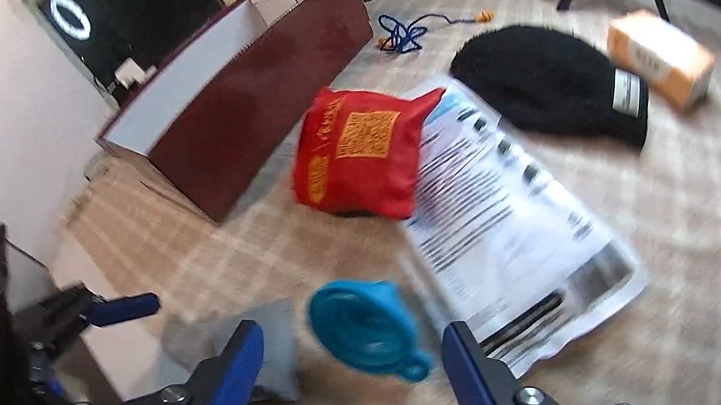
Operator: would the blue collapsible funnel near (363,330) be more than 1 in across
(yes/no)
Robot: yes
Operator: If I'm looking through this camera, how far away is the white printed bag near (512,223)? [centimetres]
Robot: Estimated at 18.6 cm.
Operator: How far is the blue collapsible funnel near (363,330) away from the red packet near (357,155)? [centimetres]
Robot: Estimated: 10.5 cm.
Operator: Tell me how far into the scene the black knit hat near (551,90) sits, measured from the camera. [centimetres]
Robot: That's 22.8 cm.
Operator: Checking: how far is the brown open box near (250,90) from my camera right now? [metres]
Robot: 0.278 m from the camera.
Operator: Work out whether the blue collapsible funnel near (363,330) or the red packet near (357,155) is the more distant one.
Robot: The red packet.
